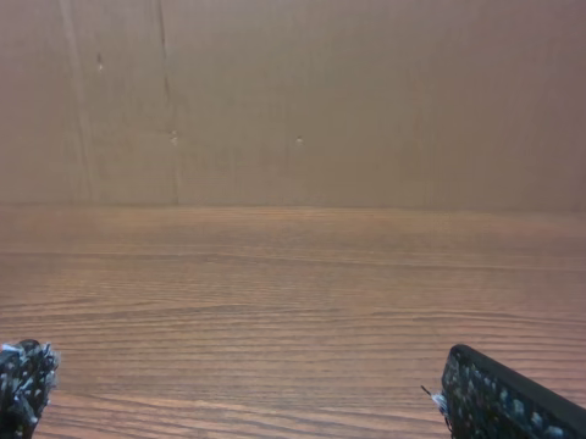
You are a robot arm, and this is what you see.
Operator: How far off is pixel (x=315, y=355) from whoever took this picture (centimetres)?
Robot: 34.8 cm.
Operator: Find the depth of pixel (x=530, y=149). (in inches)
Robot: 23.8 in.
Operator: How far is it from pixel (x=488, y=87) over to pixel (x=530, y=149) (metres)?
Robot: 0.115 m.
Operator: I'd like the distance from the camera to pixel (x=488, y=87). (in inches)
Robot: 22.3 in.
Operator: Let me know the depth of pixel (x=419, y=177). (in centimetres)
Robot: 62.0 cm.
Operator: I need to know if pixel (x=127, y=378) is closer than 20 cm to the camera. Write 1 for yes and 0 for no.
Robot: 0
